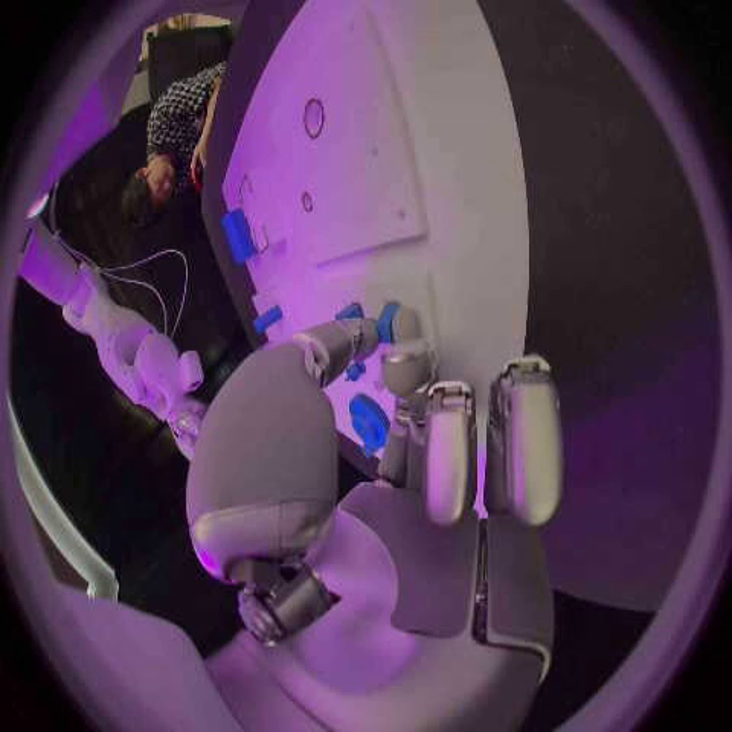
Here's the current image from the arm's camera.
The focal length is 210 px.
Next, the distance between the surface at column 366, row 415 and the surface at column 406, row 153. Tell me briefly. approx 18.5 cm
Distance of the surface at column 365, row 179 from the lens? Tell me briefly. I'd say 9.8 cm.
What's the depth to the surface at column 406, row 153? Tell me briefly. Maybe 8.0 cm.
how far between the surface at column 365, row 179 and the surface at column 400, row 237
Tell me briefly. Roughly 3.4 cm in a straight line.
Depth reading at the surface at column 366, row 415? Tell me briefly. Its depth is about 21.5 cm.
If I'm looking through this camera, how far away is the surface at column 400, row 237? Tell me briefly. 10.3 cm, roughly.
Which one is more distant from the lens: the surface at column 368, row 238 or the surface at column 282, row 327? Tell me briefly. The surface at column 282, row 327 lies farther out.
What depth does the camera see the surface at column 511, row 290 at? Tell me briefly. I'd say 8.4 cm.
